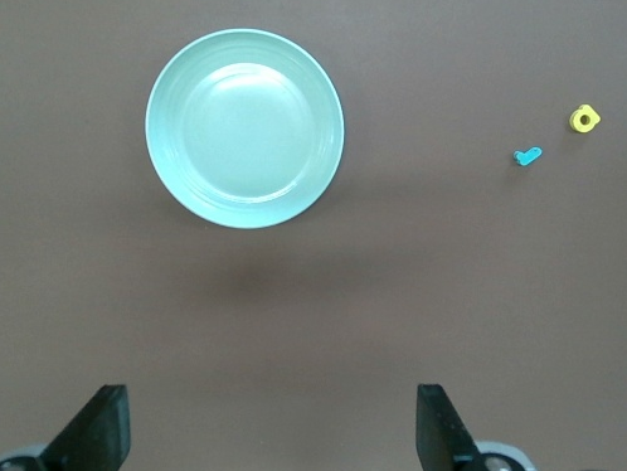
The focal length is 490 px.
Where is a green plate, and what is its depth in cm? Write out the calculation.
Position in the image: (243, 124)
Opposite edges: (145, 128), (343, 128)
Size in pixels = 343 - 145 = 198 px
Physical size ≈ 19.6 cm
Depth = focal length * physical size / size in pixels = 490 * 19.6 / 198 = 48.5 cm
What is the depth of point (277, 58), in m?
0.483
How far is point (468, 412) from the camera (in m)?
0.588
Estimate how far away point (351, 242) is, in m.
0.538
